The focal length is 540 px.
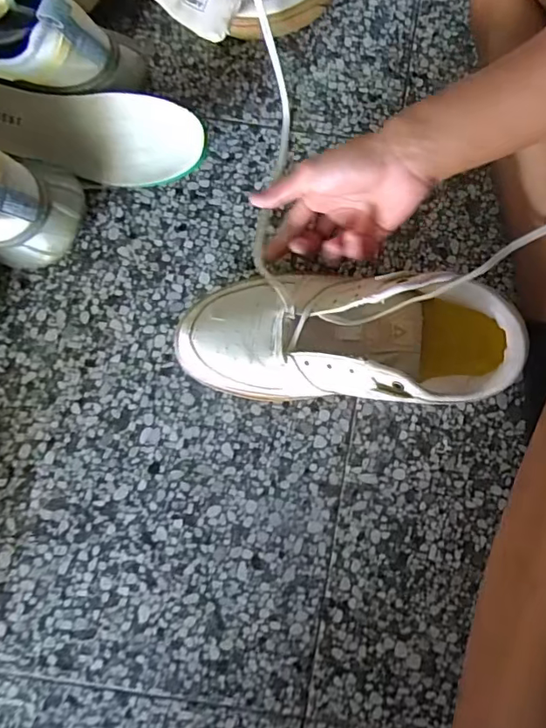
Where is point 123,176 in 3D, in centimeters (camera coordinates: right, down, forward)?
(-12.8, -18.6, 53.8)

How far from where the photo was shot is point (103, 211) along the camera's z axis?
22.10 inches

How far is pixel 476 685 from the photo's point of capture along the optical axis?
1.059ft

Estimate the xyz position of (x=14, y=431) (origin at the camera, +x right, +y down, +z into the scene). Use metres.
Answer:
(-0.205, 0.045, 0.564)

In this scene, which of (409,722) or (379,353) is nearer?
(379,353)

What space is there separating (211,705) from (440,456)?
26.2 centimetres

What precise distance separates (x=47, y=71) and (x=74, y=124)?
0.055 metres

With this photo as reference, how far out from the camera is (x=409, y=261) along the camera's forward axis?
19.19 inches

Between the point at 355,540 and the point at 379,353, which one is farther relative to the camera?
the point at 355,540

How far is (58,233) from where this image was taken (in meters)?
0.526

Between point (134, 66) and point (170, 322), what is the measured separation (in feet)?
0.836

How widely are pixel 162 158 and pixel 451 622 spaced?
18.85 inches

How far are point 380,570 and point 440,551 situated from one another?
0.171ft

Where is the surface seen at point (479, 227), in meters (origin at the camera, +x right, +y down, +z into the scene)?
(0.204, -0.135, 0.471)

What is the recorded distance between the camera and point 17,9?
0.519m

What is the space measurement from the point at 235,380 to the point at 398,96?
325 millimetres

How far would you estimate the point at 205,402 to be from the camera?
526mm

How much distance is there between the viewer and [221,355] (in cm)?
45.5

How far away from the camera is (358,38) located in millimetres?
513

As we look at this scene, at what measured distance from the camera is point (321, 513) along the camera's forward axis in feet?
1.625
